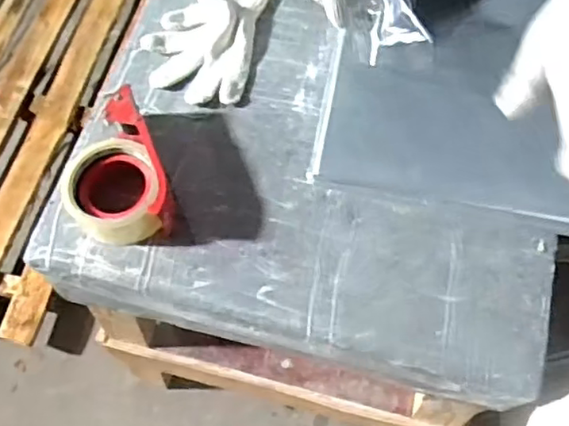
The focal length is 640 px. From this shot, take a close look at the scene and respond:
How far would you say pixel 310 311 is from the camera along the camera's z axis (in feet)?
1.944

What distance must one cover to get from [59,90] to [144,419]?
0.661 metres

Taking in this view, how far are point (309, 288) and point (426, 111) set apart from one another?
207 millimetres

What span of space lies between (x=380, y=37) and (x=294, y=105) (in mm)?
120

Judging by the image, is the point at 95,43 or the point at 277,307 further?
the point at 95,43

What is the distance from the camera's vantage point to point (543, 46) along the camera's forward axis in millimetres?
551

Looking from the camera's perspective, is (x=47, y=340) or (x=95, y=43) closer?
(x=47, y=340)

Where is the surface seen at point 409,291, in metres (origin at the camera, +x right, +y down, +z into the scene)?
(0.118, 0.074, 0.599)

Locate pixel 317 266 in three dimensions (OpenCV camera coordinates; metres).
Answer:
(0.032, 0.051, 0.610)

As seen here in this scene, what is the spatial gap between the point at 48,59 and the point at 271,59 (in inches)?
31.39

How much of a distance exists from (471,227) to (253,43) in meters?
0.315

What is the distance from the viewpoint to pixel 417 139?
0.617m

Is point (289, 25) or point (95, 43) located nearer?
point (289, 25)

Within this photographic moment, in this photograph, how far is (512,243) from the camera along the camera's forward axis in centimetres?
61.1

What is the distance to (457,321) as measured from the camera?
0.588m

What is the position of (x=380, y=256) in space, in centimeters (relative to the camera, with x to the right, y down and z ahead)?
(9.3, 4.2, 61.3)

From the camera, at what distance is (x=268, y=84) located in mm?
690

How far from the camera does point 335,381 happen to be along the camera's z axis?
856 millimetres

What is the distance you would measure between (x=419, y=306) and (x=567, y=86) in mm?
234

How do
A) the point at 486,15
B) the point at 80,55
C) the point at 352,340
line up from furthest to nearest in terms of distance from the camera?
the point at 80,55 → the point at 486,15 → the point at 352,340

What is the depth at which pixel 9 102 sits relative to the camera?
48.76 inches

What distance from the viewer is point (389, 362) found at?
0.580 m

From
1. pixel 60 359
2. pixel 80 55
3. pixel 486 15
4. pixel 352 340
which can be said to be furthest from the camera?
pixel 80 55
